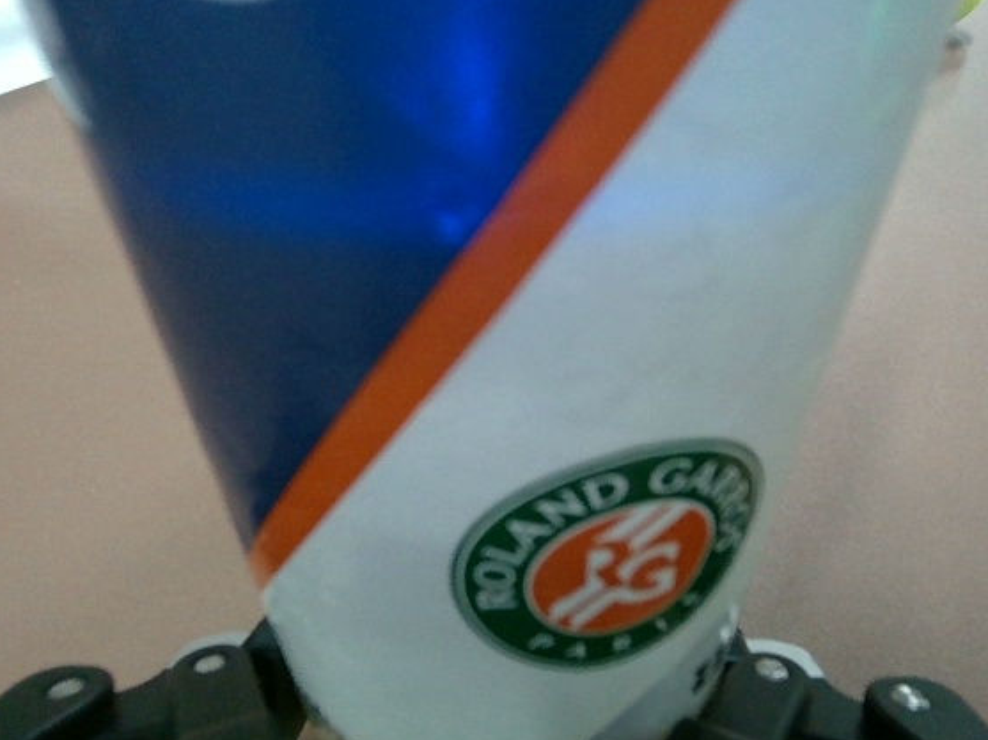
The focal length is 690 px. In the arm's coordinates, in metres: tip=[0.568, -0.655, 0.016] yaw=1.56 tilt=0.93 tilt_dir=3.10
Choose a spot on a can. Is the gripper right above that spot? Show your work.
Can: pixel (495, 213)
Going straight down, the gripper lands at: (511, 649)
Offset right in the picture ≈ 0.002 m
Offset up in the picture ≈ -0.029 m (measured in the arm's xy plane; from this camera angle, the point appears above the landing spot)
Picture right, in the arm's axes = (cos(yaw), sin(yaw)) = (cos(1.56), sin(1.56)) = (0.011, 1.000)
Picture up, in the arm's axes = (-sin(yaw), cos(yaw)) = (-1.000, 0.011)
Move = offset right · picture right + offset up · picture up = 0.002 · (0.011, 1.000) + (-0.029) · (-1.000, 0.011) = (0.029, 0.002) m
New position = tip + move = (0.568, -0.655) + (0.029, 0.002) = (0.597, -0.653) m
Distance to move = √(0.029² + 0.002²) = 0.029 m
Lined up (within 0.02 m)? 0.029 ≥ 0.02, so no
